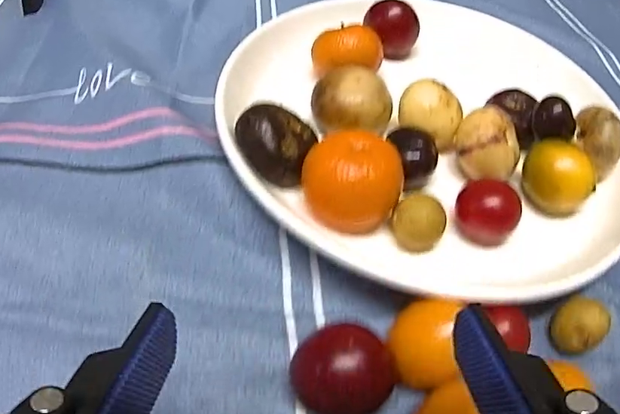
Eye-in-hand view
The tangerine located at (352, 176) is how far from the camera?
197 mm
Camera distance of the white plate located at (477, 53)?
328 mm
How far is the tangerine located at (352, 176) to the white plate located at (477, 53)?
196 mm
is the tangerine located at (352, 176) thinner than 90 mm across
Yes
